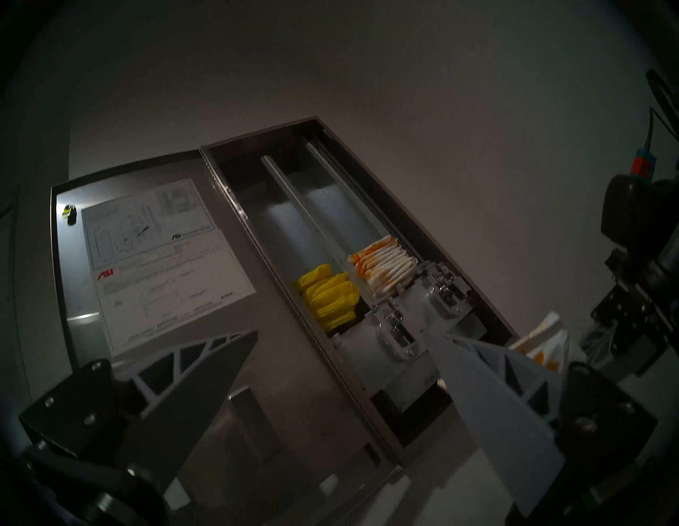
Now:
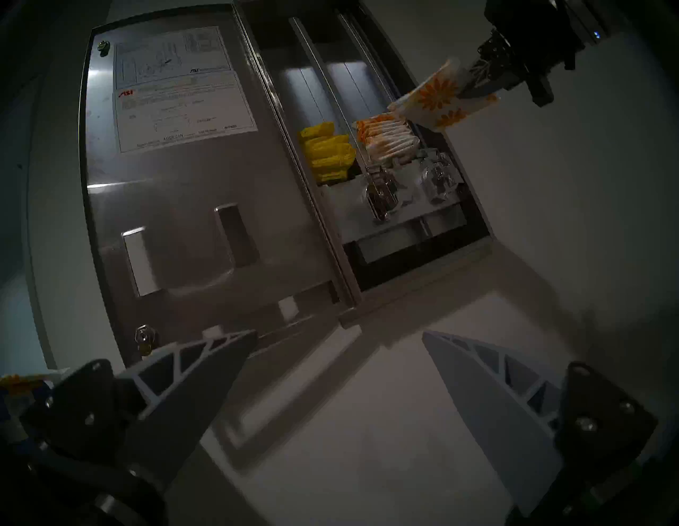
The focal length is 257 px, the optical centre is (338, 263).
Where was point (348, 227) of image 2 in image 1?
[370, 376]
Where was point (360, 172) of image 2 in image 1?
[368, 309]
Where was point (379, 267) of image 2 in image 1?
[415, 412]
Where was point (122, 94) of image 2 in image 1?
[101, 275]
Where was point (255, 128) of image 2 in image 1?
[253, 291]
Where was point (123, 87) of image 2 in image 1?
[101, 267]
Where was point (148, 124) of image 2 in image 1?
[138, 310]
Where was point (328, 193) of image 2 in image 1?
[341, 343]
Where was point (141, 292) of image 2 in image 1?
[173, 505]
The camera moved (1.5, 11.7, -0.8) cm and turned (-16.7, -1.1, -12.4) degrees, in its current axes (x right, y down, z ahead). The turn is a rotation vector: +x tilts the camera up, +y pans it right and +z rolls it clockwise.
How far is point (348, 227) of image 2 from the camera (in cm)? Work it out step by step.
In image 1: (370, 376)
Lens distortion: small
Corrected for the turn = (370, 376) rotated by (16.7, 1.1, 12.4) degrees = (357, 300)
Parallax in y = 300 - 227 = 73 px
Pixels from centre = 300 - 263 = 37 px
Depth = (focal length × move down - pixels from centre × move ahead) / parallax = (257 × 11.7 - 37 × (-0.8)) / 73 = (3006.9 - (-29.6)) / 73 = 3036.5 / 73 = 41.6 cm
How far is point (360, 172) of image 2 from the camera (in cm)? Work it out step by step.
In image 1: (368, 309)
Lens distortion: small
Corrected for the turn = (368, 309) rotated by (16.7, 1.1, 12.4) degrees = (370, 240)
Parallax in y = 240 - 172 = 68 px
Pixels from centre = 240 - 263 = -23 px
Depth = (focal length × move down - pixels from centre × move ahead) / parallax = (257 × 11.7 - (-23) × (-0.8)) / 68 = (3006.9 - 18.4) / 68 = 2988.5 / 68 = 43.9 cm
